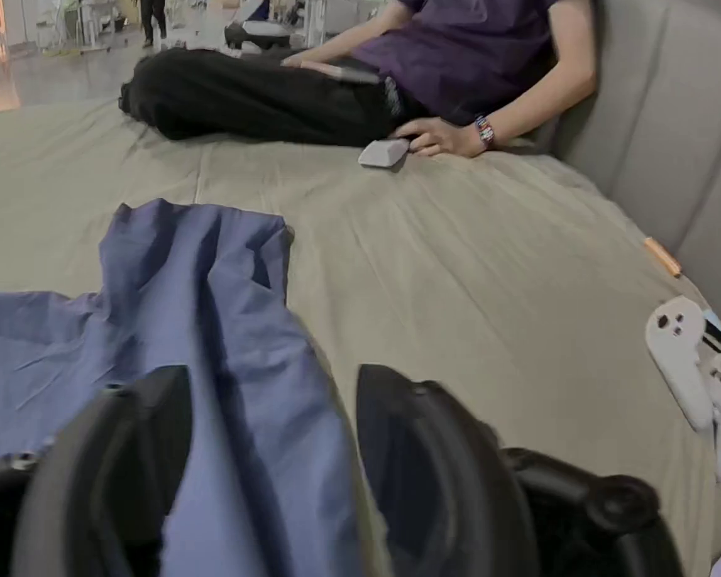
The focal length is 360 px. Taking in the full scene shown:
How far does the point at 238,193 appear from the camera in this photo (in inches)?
12.48

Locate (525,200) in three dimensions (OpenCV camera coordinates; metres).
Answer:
(0.198, -0.094, 0.392)

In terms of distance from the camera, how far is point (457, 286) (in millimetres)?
286

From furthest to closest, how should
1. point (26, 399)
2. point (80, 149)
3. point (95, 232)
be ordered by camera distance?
1. point (80, 149)
2. point (95, 232)
3. point (26, 399)

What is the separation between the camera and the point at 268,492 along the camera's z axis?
166 mm

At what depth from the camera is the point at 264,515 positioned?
158 mm

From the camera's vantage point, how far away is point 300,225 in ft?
0.983

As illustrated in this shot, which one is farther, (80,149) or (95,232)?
(80,149)

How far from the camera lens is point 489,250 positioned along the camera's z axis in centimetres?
32.2

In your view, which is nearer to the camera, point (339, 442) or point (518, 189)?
point (339, 442)

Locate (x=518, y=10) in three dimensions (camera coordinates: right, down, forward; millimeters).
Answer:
(285, -412, 423)

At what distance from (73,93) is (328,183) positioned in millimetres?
2551

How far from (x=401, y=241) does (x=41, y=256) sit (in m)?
0.312

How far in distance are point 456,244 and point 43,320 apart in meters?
0.342

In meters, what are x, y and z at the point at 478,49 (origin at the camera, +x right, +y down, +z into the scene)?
(0.212, -0.366, 0.475)

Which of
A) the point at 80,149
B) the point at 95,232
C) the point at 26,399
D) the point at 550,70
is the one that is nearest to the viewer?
the point at 26,399

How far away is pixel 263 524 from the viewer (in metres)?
0.155

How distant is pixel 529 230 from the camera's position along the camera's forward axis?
0.353 meters

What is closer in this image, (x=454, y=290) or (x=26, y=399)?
(x=26, y=399)

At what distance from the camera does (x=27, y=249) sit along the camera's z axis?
8.32 inches

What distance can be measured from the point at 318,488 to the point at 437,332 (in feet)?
0.434

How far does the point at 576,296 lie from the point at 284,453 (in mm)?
279
